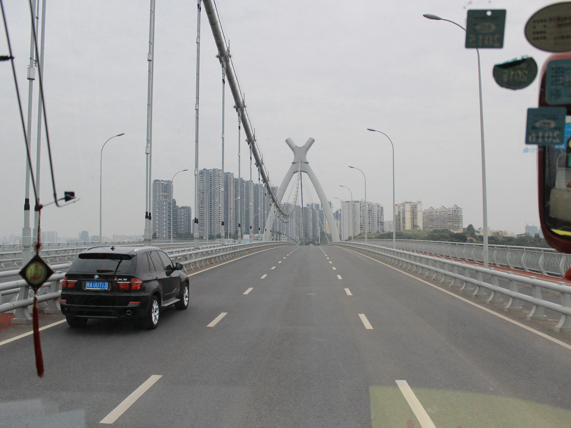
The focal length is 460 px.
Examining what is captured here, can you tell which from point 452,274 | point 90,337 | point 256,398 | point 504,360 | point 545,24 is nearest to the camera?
point 545,24

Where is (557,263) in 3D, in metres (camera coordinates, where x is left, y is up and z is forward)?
(-10.67, -1.95, 18.12)

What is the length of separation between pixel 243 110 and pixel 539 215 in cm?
6342

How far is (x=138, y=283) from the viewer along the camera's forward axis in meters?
8.79

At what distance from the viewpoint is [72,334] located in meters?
8.50

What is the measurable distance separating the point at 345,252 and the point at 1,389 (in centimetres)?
4691

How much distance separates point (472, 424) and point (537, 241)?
98.1 inches

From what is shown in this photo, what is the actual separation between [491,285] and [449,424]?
918cm

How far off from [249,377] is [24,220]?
34.8ft

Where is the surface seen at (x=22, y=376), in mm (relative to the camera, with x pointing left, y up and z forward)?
(3320, -2052, 5857)

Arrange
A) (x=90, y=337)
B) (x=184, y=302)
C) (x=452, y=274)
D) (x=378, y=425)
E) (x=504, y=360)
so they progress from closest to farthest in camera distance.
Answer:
(x=378, y=425), (x=504, y=360), (x=90, y=337), (x=184, y=302), (x=452, y=274)

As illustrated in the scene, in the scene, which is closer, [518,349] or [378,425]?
[378,425]

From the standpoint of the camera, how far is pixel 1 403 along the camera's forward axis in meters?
4.86

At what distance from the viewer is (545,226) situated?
190cm

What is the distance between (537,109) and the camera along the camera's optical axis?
1.78 metres

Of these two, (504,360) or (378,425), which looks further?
(504,360)

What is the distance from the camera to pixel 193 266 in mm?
25792

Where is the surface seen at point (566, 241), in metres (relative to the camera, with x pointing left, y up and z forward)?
(-1.13, -0.11, 1.85)

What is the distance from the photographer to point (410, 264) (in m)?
25.4

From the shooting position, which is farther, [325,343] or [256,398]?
[325,343]

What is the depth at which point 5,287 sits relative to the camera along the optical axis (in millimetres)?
8628

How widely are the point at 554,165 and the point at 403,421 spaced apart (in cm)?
341

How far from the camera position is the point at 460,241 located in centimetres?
3014
